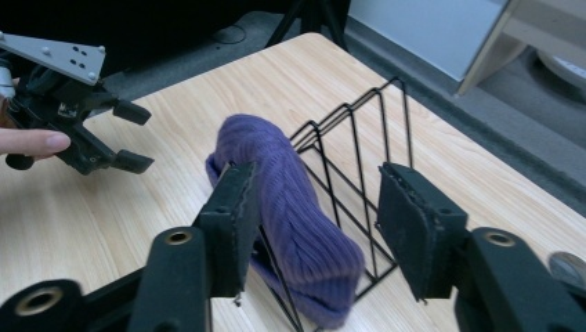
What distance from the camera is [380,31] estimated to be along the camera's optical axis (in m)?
1.57

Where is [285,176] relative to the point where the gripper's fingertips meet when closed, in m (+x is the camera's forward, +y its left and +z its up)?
(0.067, 0.013, 0.000)

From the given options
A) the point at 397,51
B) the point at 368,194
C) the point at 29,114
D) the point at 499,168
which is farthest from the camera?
the point at 397,51

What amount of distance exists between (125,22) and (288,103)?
3.891ft

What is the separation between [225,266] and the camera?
74 millimetres

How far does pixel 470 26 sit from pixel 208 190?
131.9cm

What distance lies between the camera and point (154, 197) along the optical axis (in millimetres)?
373

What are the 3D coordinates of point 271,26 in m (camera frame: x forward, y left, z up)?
(1.764, 0.123, 0.817)

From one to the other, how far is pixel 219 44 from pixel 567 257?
167.3 cm

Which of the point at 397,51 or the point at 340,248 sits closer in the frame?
the point at 340,248

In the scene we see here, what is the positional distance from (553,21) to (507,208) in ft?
3.44

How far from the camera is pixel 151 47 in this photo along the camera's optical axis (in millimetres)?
1429

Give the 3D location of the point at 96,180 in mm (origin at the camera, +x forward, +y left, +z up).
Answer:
(384, 253, -19)

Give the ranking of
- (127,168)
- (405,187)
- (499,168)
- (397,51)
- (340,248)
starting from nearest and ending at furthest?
(405,187) → (340,248) → (127,168) → (499,168) → (397,51)

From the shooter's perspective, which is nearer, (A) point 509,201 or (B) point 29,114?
(B) point 29,114

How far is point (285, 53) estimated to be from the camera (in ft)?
1.84

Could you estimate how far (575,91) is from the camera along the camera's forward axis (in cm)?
142.3

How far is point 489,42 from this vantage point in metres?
1.19

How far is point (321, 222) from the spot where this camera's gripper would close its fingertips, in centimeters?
7.5

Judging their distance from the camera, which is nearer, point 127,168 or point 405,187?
point 405,187

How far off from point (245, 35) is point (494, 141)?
4.461 ft

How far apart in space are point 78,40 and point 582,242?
5.296ft

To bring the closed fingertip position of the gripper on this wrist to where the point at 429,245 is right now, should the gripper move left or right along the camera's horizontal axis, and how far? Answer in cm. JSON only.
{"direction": "right", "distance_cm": 2.4}

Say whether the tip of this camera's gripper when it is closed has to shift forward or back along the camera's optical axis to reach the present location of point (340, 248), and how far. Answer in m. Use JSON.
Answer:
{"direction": "forward", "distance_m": 0.075}

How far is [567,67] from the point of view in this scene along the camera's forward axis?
4.458 ft

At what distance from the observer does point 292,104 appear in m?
0.48

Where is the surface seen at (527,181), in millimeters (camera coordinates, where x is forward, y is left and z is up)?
(400, -315, -22)
